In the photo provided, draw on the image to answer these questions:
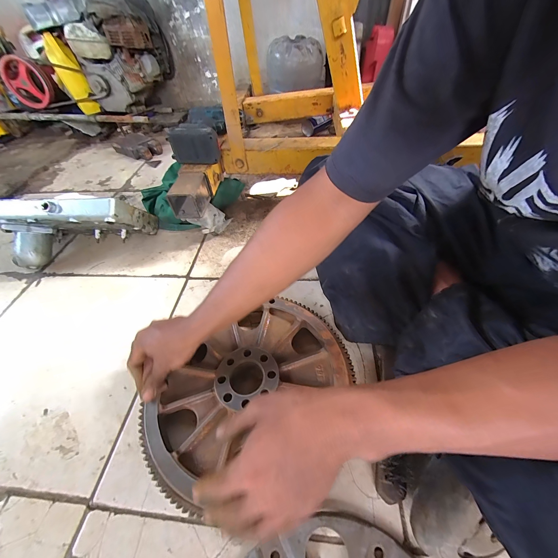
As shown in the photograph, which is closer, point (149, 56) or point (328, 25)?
point (328, 25)

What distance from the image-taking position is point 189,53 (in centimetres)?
118.4

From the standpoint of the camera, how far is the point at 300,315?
44.8 cm

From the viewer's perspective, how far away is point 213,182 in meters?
0.64

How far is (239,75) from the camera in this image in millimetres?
1226

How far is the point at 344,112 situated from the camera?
731mm

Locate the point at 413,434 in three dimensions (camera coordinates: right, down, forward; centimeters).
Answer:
(10.2, 11.8, 19.1)

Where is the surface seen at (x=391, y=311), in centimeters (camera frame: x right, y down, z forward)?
(17.7, 5.2, 39.5)

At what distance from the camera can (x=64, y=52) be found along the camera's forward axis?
1.01m

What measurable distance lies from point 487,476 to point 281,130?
1.27m

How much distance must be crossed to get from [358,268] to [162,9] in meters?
1.37

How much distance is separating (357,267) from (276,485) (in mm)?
315

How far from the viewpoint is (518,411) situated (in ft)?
0.58

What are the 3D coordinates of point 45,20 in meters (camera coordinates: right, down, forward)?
(-0.893, -0.989, 0.960)

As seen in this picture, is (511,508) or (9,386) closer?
(511,508)

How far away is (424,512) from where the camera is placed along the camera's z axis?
25.2 cm

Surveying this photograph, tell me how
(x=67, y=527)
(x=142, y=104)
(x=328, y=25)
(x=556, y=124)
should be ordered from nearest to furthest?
1. (x=556, y=124)
2. (x=67, y=527)
3. (x=328, y=25)
4. (x=142, y=104)

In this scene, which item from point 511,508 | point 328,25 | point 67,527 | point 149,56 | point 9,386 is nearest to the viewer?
point 511,508

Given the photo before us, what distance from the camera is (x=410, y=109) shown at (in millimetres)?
201

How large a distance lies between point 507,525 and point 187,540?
13.12 inches

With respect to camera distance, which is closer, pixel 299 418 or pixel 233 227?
pixel 299 418

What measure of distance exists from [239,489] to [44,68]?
1.62 metres

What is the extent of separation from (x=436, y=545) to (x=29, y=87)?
1806mm
